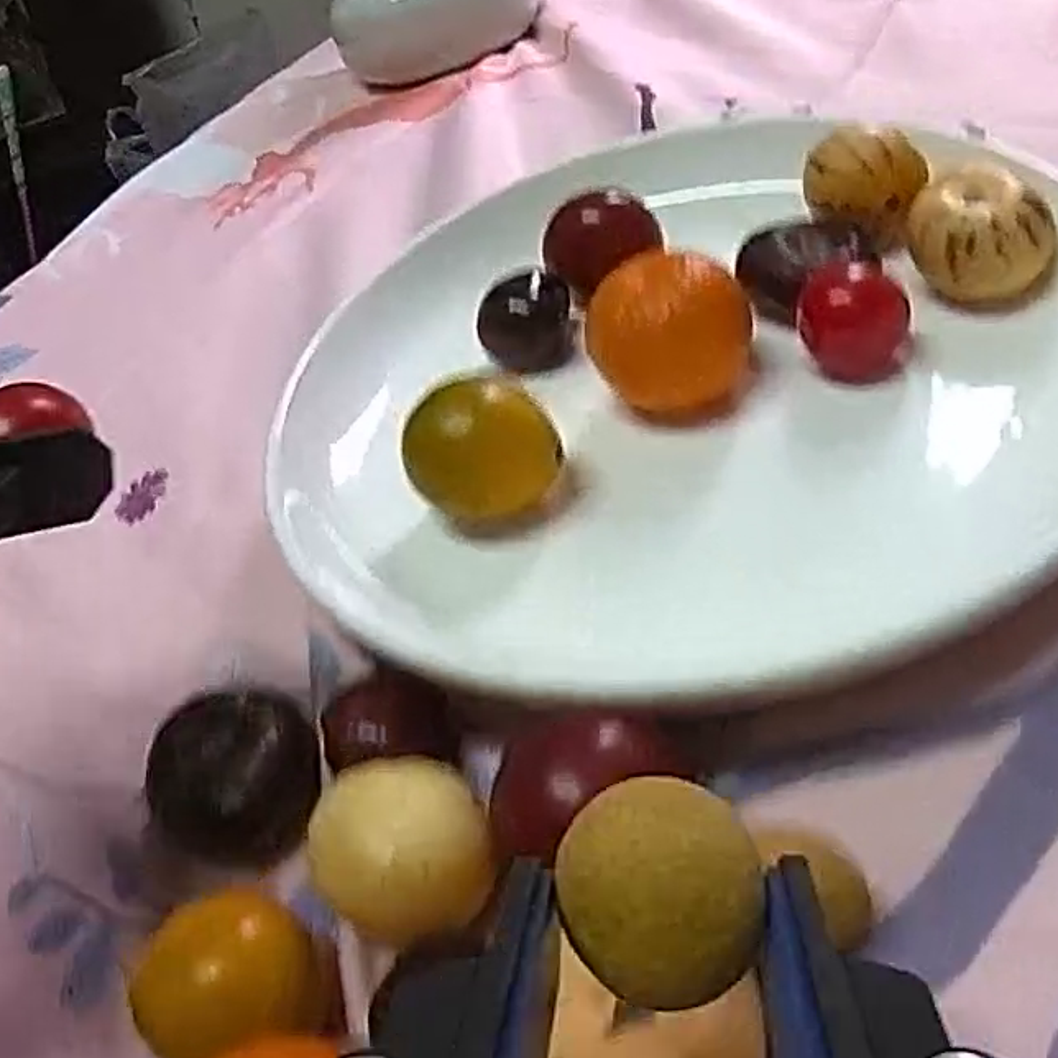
The orange at (674,314) is approximately 0.044 m in width.
The direct distance between the orange at (674,314) and the small red tomato at (856,314) works out to 0.049 m.
The estimated depth of the small red tomato at (856,314) from the camera is 0.260 m.
The distance between the lens and the white oval plate is 0.244 m.
The orange at (674,314) lies at roughly 0.258 m from the camera.
